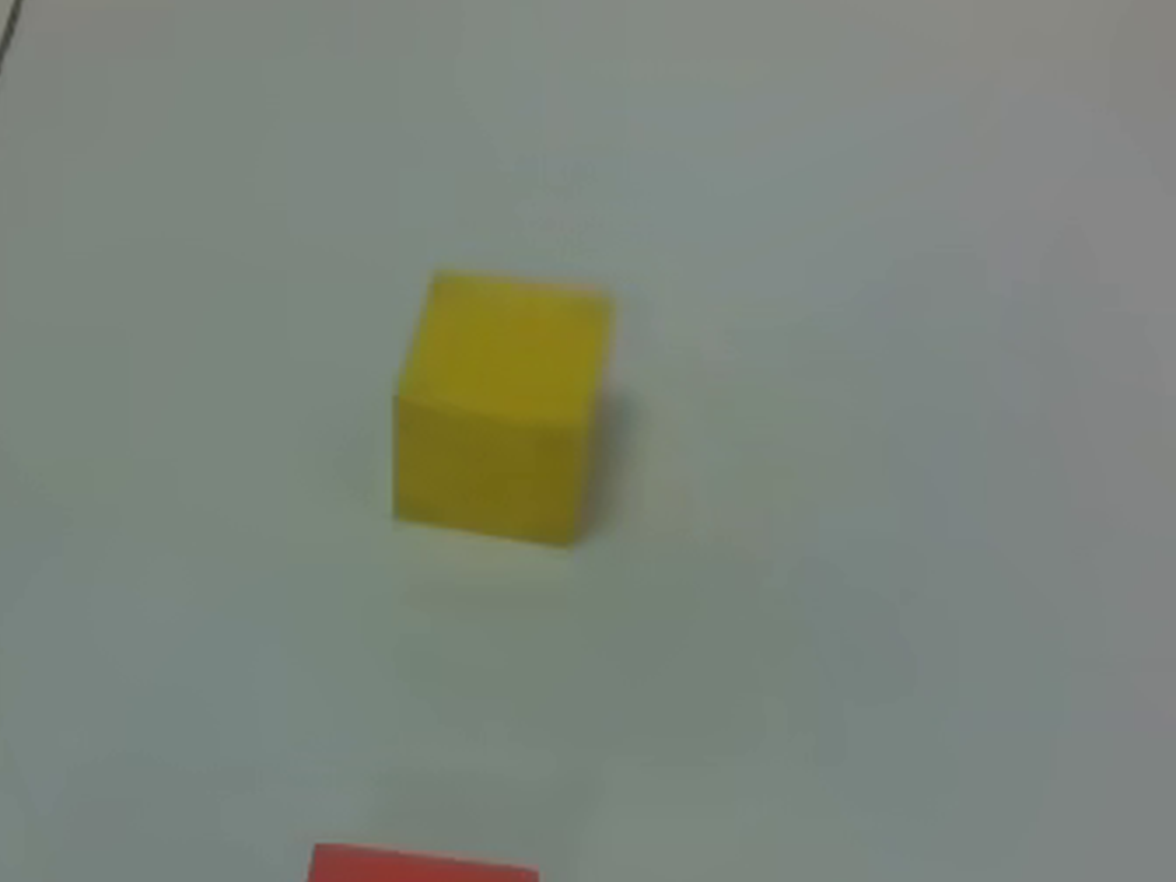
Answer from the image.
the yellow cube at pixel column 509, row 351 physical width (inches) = 1.6
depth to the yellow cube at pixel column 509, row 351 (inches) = 17.7
